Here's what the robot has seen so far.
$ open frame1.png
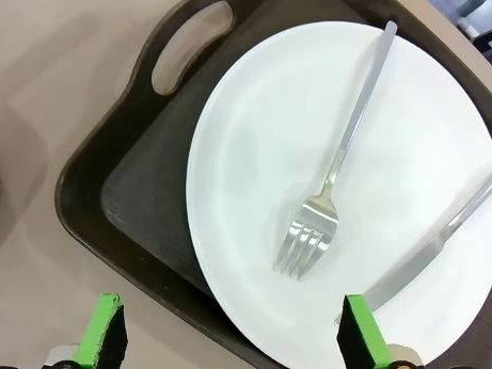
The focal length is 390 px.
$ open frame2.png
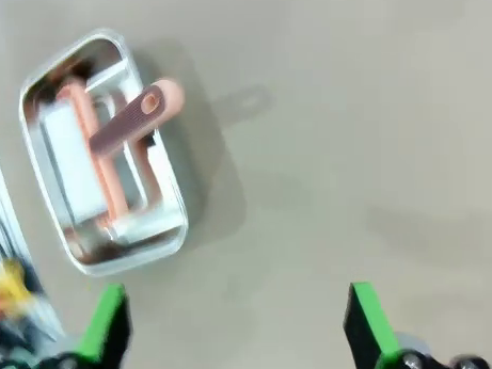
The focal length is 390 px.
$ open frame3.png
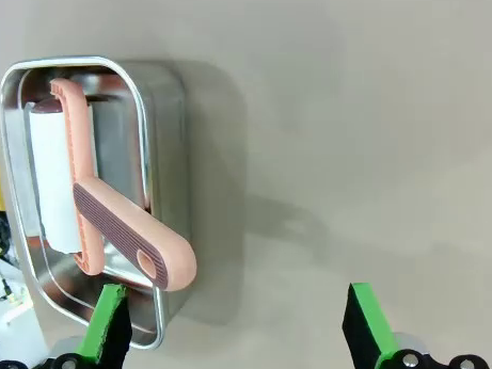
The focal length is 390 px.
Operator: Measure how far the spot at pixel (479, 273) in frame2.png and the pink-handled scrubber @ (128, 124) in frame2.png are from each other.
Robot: It's about 11.7 inches.
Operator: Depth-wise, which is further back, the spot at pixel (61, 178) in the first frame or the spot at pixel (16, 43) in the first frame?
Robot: the spot at pixel (16, 43) in the first frame
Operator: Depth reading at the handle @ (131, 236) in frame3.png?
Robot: It's roughly 6.5 inches from the lens.
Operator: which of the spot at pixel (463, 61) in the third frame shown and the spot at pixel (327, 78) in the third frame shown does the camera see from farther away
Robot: The spot at pixel (327, 78) in the third frame shown is farther.
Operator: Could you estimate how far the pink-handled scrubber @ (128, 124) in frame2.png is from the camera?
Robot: It's 10.1 inches away.
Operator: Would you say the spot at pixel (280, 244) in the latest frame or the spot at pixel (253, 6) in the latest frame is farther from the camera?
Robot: The spot at pixel (280, 244) in the latest frame sits farther back.
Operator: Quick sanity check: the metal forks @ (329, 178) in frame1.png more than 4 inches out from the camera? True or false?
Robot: True
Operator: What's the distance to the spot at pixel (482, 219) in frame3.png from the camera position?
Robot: 6.9 inches, roughly.
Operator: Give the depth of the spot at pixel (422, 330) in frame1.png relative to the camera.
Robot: Close to 9.4 inches.
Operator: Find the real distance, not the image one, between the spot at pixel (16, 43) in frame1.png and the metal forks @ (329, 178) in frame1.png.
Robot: approx 9.6 inches
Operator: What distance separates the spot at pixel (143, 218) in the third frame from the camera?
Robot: About 6.9 inches from the camera.
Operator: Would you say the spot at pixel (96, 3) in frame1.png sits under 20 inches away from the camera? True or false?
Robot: True
